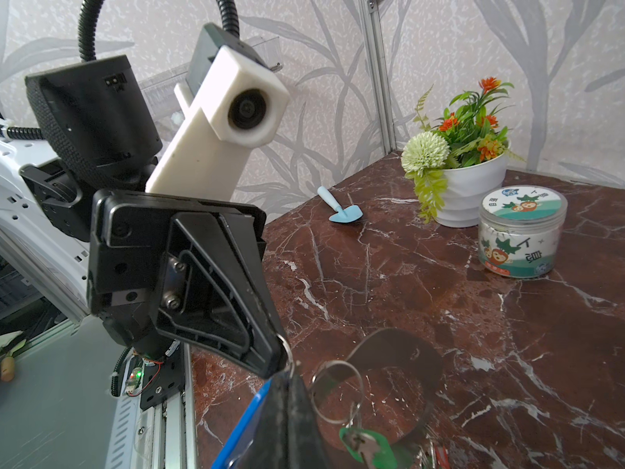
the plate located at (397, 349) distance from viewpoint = 351 mm
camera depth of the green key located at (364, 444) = 281 mm
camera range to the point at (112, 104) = 153 mm
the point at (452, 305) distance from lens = 382 mm
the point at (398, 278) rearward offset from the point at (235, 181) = 284 mm
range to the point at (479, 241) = 413 mm
